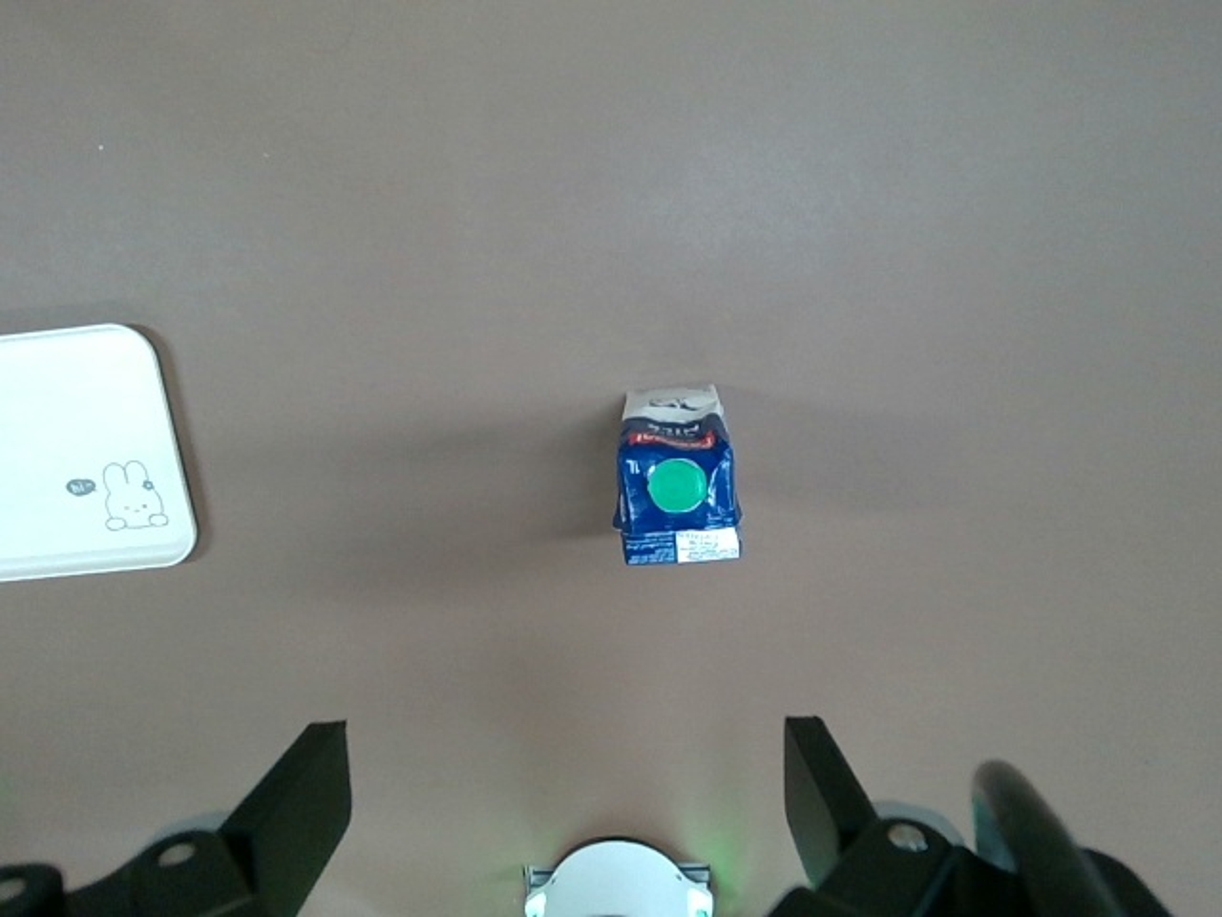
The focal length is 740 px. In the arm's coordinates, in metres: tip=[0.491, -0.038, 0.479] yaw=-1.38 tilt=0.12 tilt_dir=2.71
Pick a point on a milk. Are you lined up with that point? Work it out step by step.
Milk: at (678, 482)
Spot straight below the gripper: (625, 457)
Gap right in the image ≈ 0.032 m
Gap up in the image ≈ -0.012 m
Image right, in the arm's axes = (cos(yaw), sin(yaw)) = (cos(-1.38), sin(-1.38)) = (0.190, -0.982)
Image up, in the arm's axes = (-sin(yaw), cos(yaw)) = (0.982, 0.190)
Move = gap right × image right + gap up × image up = 0.032 × (0.190, -0.982) + (-0.012) × (0.982, 0.190) = (-0.006, -0.034) m
Goal = tip + move = (0.491, -0.038) + (-0.006, -0.034) = (0.485, -0.072) m
Distance to move = √((-0.006)² + (-0.034)²) = 0.035 m
Lined up (within 0.02 m)? 0.035 ≥ 0.02, so no
